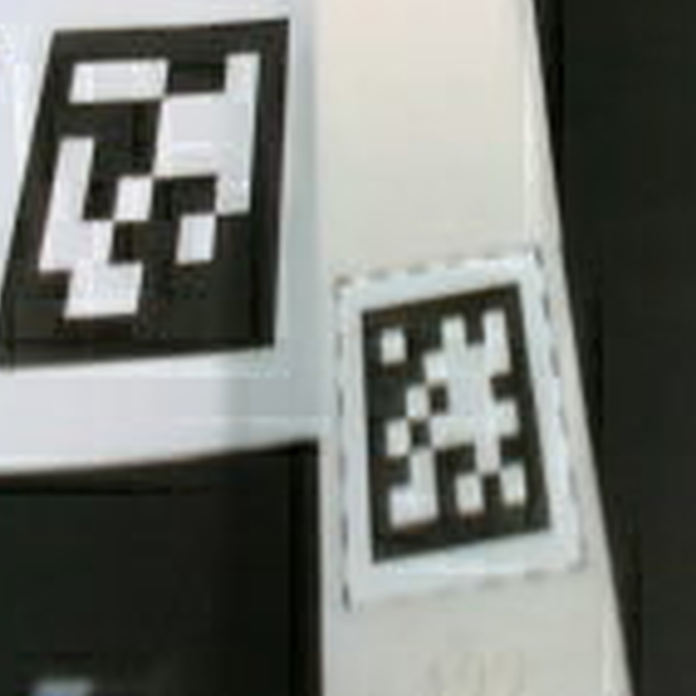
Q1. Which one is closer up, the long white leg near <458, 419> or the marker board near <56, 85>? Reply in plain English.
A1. Should be the long white leg.

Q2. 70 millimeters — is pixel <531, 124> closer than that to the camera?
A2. no

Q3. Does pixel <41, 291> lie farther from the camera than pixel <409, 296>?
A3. yes

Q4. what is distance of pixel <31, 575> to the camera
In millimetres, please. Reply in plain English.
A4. 122 millimeters from the camera.

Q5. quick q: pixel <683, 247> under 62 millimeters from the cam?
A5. no

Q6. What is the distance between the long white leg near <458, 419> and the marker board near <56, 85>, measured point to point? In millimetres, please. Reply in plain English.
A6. That's roughly 106 millimeters.

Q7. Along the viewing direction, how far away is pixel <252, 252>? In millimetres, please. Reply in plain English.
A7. Depth: 140 millimeters.

